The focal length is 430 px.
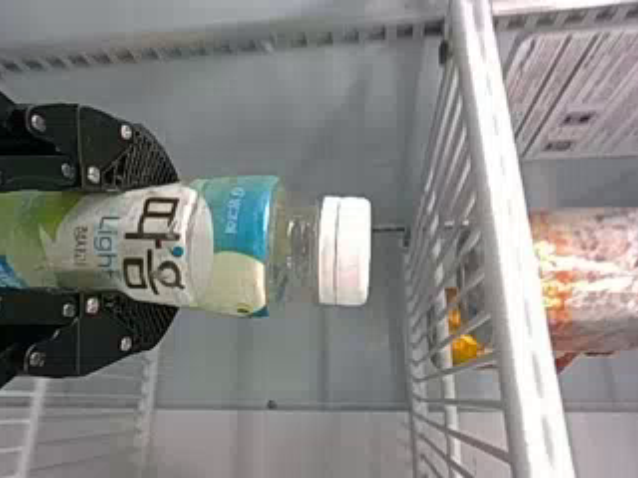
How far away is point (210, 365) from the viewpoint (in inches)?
19.28

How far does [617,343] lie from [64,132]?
22.9 cm

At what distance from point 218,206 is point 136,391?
395 millimetres

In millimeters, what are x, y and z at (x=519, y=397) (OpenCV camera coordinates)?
(57, 46, 124)

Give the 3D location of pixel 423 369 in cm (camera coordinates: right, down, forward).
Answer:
(10.4, 13.1, 43.4)

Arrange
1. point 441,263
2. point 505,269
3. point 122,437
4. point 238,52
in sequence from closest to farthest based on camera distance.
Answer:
point 505,269
point 238,52
point 441,263
point 122,437

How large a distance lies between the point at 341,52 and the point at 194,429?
0.395 metres

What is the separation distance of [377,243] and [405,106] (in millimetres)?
242

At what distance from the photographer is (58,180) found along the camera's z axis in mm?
125

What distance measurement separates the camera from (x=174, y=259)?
140 mm

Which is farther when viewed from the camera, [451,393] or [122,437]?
[122,437]

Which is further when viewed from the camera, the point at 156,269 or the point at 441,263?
the point at 441,263

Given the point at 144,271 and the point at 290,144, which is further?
the point at 290,144

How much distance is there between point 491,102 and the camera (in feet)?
0.518

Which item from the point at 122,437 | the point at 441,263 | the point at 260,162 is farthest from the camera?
the point at 122,437

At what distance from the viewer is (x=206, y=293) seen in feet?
0.478

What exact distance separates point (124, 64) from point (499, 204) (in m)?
0.221

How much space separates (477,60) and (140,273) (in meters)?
0.145

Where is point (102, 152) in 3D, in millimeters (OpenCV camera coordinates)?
(-70, -28, 139)

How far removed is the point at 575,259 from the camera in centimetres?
18.4

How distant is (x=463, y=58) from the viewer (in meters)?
0.168

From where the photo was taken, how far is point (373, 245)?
20.06 inches

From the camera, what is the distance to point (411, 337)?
17.65 inches
